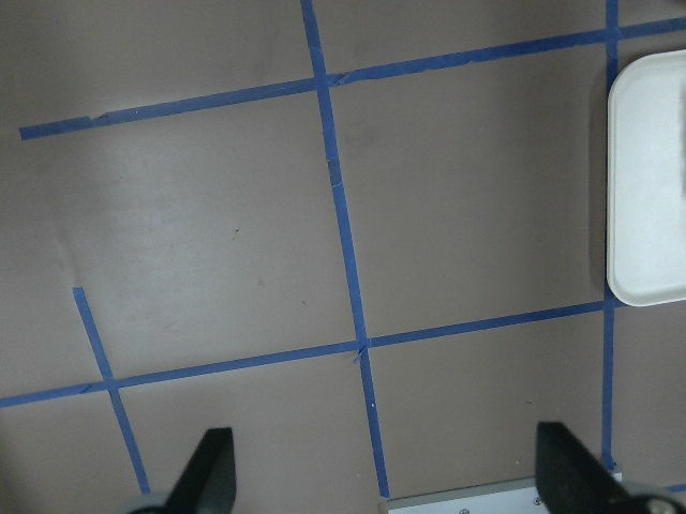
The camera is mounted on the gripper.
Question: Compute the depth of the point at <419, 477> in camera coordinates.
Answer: Roughly 530 millimetres from the viewpoint.

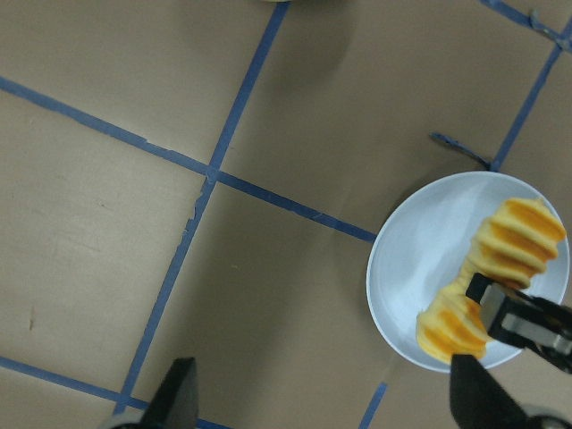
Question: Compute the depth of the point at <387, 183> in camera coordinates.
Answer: Roughly 399 millimetres from the viewpoint.

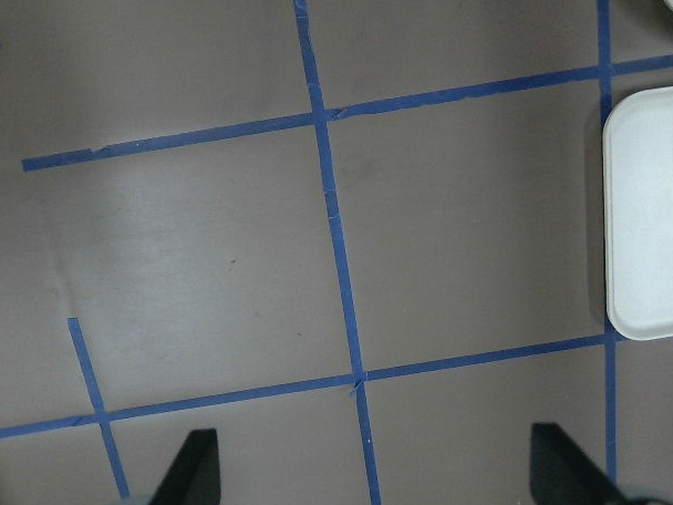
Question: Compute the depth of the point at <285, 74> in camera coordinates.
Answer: Roughly 414 millimetres from the viewpoint.

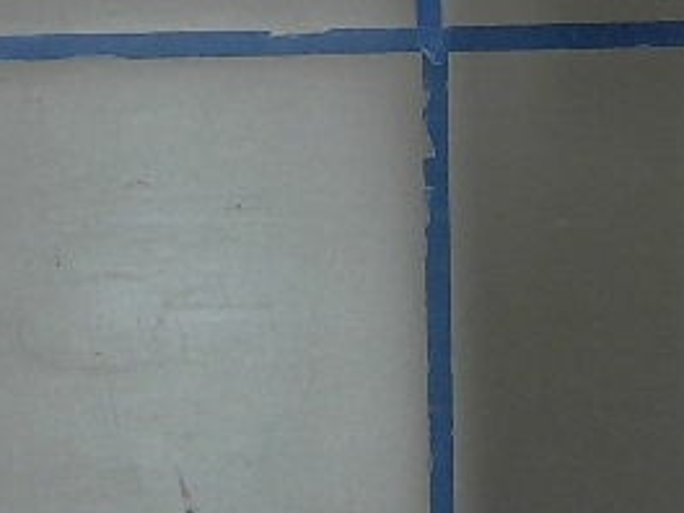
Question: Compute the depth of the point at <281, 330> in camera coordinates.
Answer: Roughly 493 millimetres from the viewpoint.

